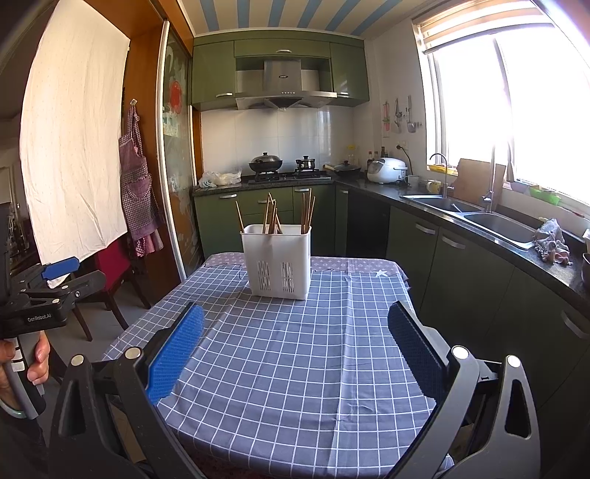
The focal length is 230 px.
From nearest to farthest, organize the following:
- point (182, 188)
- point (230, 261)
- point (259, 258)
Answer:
1. point (259, 258)
2. point (230, 261)
3. point (182, 188)

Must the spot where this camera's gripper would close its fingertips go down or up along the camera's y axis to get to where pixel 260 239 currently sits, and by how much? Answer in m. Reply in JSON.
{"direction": "up", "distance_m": 0.044}

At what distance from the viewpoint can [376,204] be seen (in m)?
1.340

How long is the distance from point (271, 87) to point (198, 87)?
0.700m

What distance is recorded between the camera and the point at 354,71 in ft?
5.761

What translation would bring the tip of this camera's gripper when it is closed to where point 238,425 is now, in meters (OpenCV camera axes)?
(-0.075, 0.207, 0.095)

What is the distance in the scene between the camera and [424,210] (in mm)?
893

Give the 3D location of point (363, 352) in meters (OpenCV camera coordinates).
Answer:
(0.119, 0.186, 0.341)

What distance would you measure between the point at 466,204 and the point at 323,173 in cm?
148.3

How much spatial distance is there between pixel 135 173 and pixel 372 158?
203.2 cm

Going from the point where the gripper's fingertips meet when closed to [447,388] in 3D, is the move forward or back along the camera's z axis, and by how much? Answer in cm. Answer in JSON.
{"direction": "back", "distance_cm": 7.7}

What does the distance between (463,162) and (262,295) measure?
57.64 inches

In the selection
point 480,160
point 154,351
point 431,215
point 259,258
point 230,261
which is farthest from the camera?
point 480,160

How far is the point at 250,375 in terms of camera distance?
311 millimetres

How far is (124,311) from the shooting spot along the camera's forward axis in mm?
1462

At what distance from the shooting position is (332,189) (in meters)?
2.005

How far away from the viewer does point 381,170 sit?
5.337 ft

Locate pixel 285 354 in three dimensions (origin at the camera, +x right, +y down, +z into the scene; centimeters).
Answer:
(-1.3, 18.8, 35.3)

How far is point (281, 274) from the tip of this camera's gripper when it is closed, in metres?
0.354

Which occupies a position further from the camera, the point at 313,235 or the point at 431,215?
the point at 313,235

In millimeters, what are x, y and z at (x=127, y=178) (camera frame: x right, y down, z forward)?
(-1041, -407, 1107)

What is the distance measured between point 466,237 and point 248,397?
838 millimetres

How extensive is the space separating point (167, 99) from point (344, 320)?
1713mm

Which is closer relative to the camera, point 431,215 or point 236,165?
point 431,215

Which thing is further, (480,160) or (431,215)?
(480,160)

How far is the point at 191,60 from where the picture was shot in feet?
4.834

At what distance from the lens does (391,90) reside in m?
1.617
